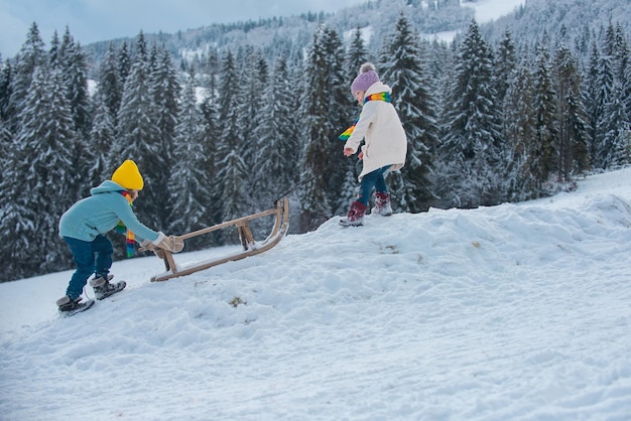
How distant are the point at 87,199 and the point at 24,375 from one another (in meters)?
2.44

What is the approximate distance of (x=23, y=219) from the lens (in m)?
30.4

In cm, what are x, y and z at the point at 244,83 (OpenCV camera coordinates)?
(-720, -1292, 4650)

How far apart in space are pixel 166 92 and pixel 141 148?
663 cm

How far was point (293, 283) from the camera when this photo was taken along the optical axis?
5.88 meters

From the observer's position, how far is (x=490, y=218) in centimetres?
743

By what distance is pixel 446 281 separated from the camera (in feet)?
18.9

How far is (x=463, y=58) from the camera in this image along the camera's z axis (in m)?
34.1

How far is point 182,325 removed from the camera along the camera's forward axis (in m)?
5.18

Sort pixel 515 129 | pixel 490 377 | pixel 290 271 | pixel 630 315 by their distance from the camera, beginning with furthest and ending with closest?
1. pixel 515 129
2. pixel 290 271
3. pixel 630 315
4. pixel 490 377

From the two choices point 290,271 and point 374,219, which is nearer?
point 290,271

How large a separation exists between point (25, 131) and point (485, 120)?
107ft

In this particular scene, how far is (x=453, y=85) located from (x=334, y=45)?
963 cm

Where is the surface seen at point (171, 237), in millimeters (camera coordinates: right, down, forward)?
(-2004, 373, 6402)

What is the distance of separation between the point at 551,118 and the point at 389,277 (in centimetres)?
3393

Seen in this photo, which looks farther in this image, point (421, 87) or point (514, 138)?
point (514, 138)

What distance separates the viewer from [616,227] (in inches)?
280

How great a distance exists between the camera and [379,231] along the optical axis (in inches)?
283

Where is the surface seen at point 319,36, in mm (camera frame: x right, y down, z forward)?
(243, -11988, 31641)

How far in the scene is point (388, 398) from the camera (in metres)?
3.28

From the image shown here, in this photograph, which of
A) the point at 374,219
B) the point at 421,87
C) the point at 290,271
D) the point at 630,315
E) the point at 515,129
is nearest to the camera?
the point at 630,315

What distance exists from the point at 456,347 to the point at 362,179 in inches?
156

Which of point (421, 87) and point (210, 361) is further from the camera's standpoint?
point (421, 87)
